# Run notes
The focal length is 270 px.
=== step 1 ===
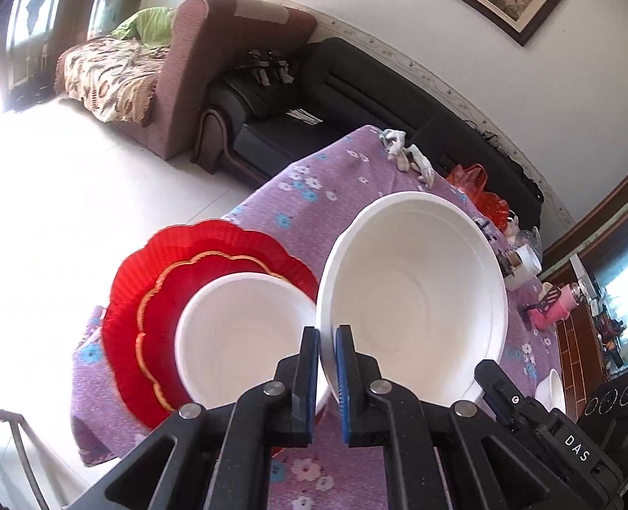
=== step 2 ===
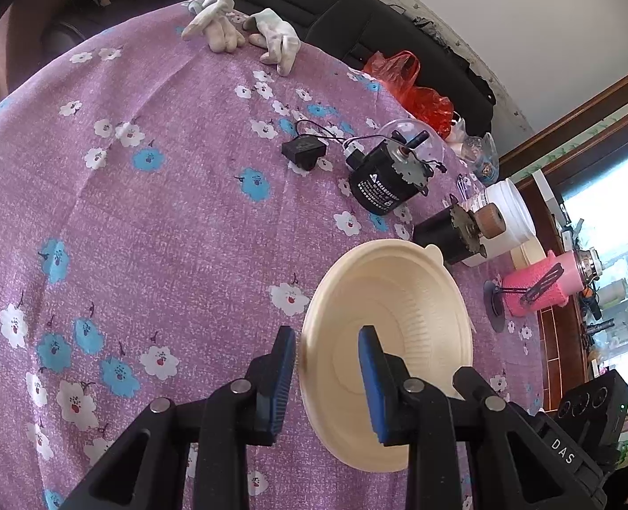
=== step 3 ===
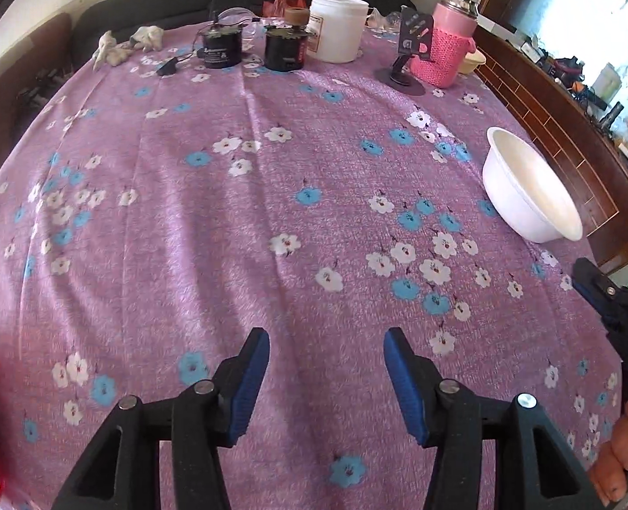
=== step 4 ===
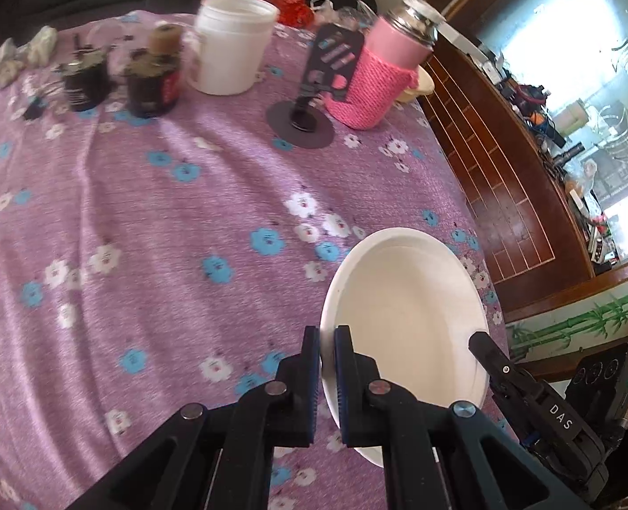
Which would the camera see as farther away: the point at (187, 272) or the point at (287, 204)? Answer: the point at (287, 204)
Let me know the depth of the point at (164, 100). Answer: 0.207 m
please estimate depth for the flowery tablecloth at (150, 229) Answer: 0.182 m
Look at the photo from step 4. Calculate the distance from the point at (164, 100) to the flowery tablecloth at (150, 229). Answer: 0.137 m
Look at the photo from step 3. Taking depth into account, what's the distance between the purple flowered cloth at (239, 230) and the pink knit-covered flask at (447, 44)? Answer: 0.395 m
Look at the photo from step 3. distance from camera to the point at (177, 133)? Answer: 0.230 m
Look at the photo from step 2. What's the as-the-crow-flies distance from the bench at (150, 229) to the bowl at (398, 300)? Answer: 0.180 m
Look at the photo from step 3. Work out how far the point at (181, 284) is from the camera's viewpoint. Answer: 0.166 m
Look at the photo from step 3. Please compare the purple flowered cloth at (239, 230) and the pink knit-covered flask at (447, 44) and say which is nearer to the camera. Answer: the purple flowered cloth
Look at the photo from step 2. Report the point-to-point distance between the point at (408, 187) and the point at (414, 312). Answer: 0.107 m
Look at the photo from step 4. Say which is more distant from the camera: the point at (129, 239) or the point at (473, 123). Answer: the point at (473, 123)
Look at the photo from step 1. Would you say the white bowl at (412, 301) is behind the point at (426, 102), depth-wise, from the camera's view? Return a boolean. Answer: false
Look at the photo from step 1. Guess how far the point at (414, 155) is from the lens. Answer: 0.680 m
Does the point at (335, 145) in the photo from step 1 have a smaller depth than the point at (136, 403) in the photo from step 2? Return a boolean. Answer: false
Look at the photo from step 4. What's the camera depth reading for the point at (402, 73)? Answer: 0.232 m
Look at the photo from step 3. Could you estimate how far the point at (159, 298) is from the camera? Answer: 0.160 m
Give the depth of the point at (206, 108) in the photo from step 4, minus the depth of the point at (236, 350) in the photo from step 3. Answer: 0.091 m
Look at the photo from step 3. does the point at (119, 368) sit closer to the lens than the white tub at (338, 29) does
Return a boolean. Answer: true
